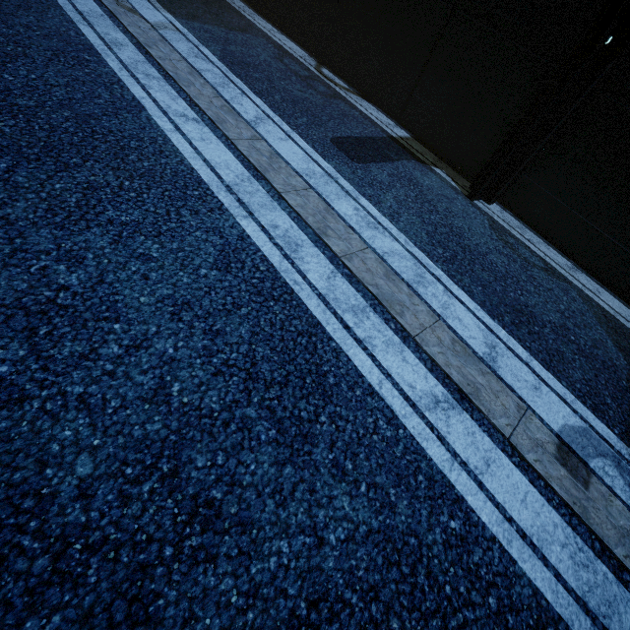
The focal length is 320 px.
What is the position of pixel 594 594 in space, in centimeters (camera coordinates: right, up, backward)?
(207, -207, -234)

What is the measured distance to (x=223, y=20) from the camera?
8.07 meters

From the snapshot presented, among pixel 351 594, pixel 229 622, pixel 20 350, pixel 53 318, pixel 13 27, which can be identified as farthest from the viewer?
pixel 13 27

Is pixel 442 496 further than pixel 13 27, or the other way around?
pixel 13 27

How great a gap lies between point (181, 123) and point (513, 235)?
593 centimetres

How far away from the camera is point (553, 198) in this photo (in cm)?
607

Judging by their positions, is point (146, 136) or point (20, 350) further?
point (146, 136)

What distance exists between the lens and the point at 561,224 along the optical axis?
612cm

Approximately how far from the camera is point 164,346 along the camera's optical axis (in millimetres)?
2373

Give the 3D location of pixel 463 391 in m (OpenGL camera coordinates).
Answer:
(1.46, -0.75, -3.11)

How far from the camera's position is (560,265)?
231 inches

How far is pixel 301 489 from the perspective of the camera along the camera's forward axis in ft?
6.88

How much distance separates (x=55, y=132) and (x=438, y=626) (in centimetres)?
543

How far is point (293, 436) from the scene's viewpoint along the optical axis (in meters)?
2.29

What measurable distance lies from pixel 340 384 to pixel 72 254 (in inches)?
96.6

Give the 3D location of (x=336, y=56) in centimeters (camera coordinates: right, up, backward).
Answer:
(56, 688, -838)

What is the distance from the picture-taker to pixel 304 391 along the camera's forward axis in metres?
2.54

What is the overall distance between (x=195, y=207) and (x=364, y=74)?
7.18 metres

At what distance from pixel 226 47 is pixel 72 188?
606cm

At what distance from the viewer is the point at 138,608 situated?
1535mm

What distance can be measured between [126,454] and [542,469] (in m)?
3.38

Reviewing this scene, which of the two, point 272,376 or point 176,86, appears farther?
point 176,86

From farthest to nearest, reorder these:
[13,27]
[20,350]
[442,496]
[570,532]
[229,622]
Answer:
[13,27] → [570,532] → [442,496] → [20,350] → [229,622]
